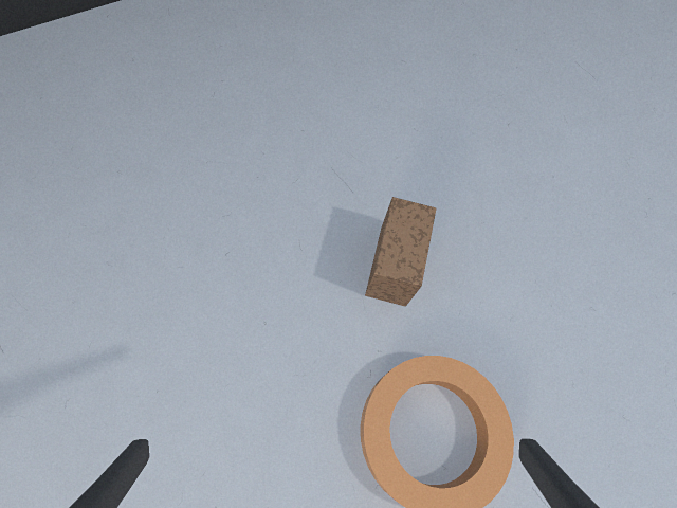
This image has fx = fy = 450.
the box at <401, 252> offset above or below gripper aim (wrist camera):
up by 0.8 in
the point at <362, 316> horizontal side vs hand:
right
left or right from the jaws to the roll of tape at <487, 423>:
right
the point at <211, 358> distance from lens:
14.6 in
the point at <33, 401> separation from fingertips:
13.1 in
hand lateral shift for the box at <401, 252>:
right by 2.1 in
